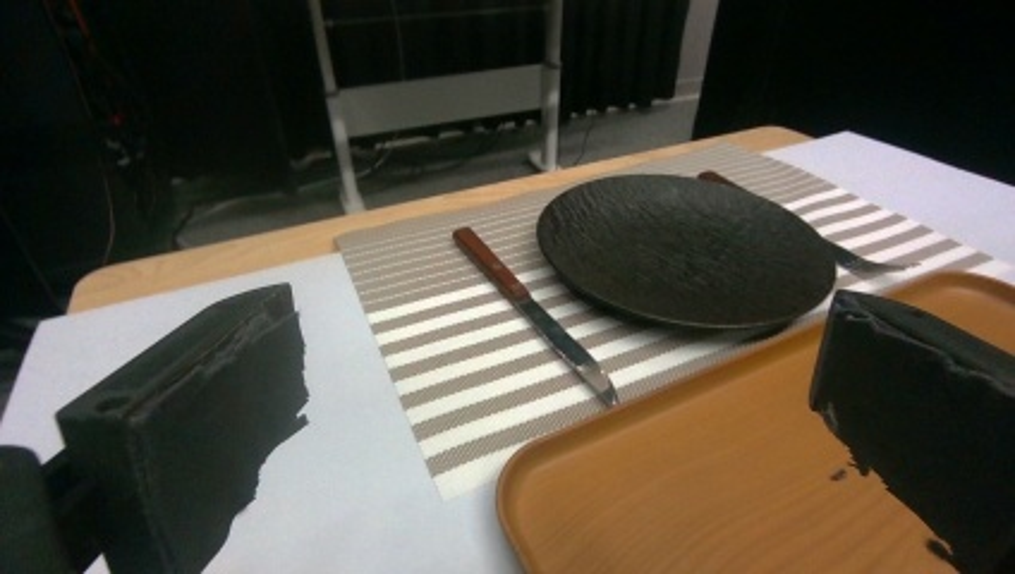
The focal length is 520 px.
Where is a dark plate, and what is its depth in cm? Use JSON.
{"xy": [678, 249], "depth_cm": 39.3}
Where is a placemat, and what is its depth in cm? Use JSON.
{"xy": [491, 393], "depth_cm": 28.9}
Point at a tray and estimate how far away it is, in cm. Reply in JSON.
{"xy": [702, 481], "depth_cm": 24.0}
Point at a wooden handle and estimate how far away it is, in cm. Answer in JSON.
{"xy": [475, 247], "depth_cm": 39.4}
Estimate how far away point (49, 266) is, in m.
1.157
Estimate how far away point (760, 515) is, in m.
0.227
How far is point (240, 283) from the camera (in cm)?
37.8
